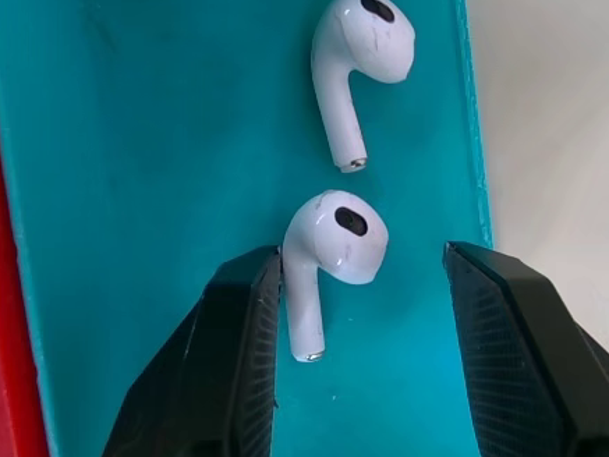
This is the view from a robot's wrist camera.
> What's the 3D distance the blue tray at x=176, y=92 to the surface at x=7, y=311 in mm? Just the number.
58
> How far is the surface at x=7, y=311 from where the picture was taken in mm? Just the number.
84
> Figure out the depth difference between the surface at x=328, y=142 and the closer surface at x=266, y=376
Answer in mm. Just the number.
43
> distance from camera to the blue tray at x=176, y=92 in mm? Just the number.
121
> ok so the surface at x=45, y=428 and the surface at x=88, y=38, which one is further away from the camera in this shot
surface at x=88, y=38
